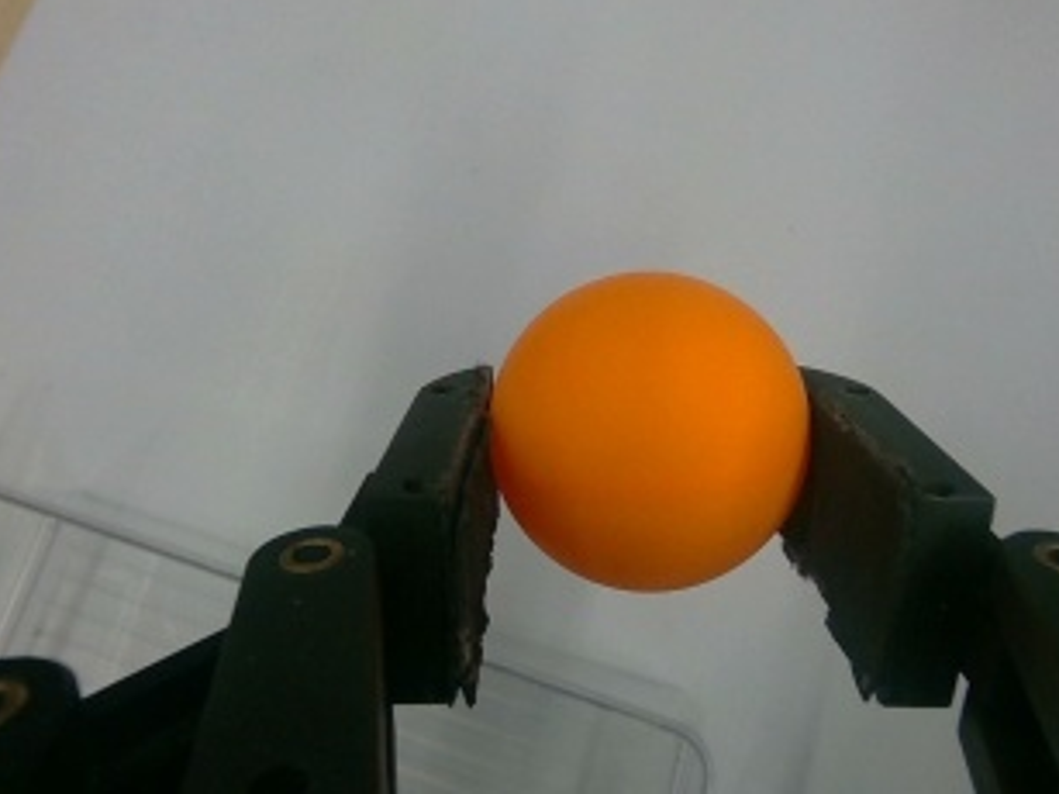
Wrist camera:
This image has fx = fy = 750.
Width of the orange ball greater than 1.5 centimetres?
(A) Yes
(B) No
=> (A) Yes
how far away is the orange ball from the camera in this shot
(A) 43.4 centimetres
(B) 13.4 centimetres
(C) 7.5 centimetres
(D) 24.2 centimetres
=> (C) 7.5 centimetres
